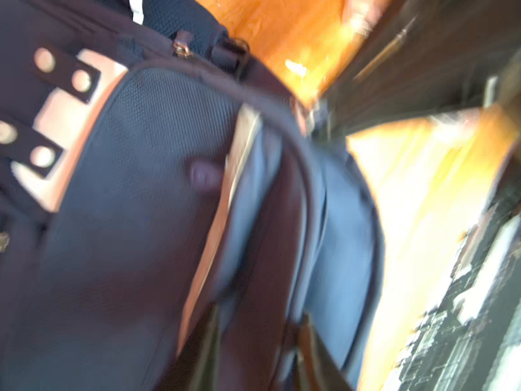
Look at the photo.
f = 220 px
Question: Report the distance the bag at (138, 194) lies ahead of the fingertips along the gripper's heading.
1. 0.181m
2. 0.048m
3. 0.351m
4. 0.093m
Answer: 2

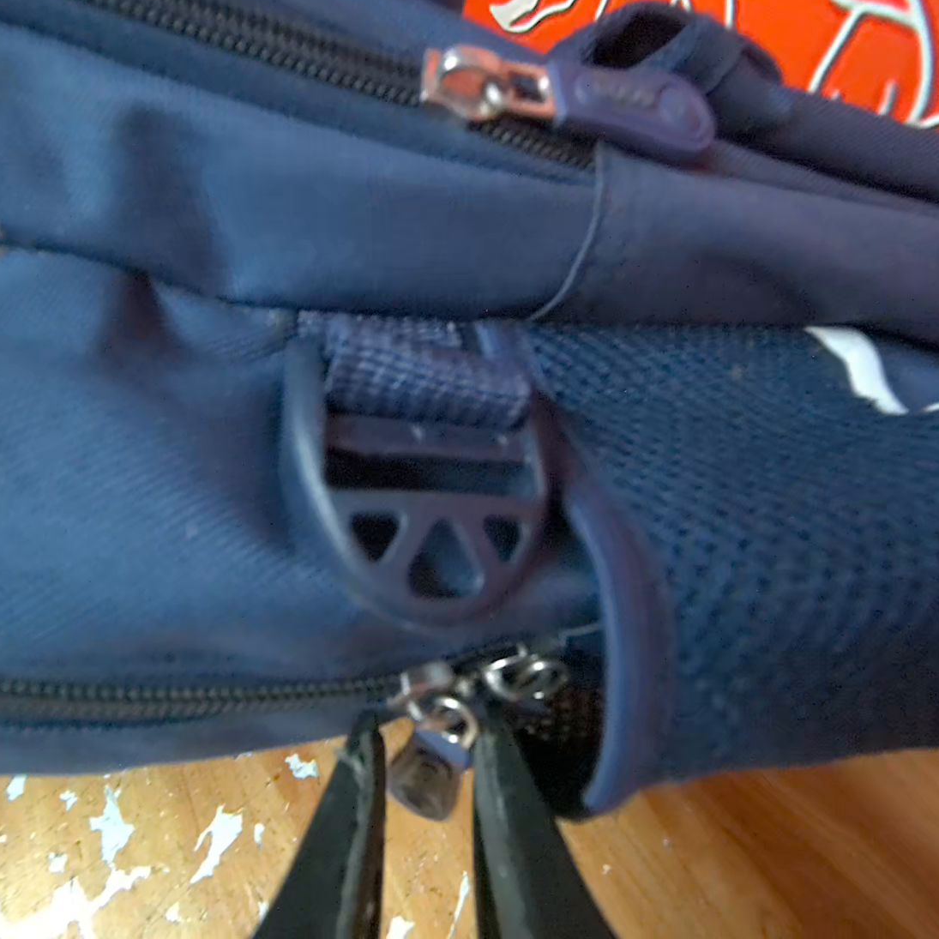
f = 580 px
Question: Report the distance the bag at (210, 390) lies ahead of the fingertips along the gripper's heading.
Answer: 0.006m

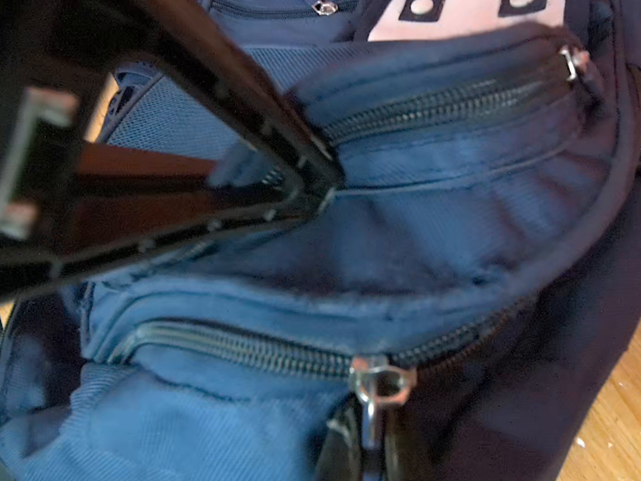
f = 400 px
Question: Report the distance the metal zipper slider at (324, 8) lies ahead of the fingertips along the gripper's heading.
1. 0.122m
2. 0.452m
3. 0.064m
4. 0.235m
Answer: 4

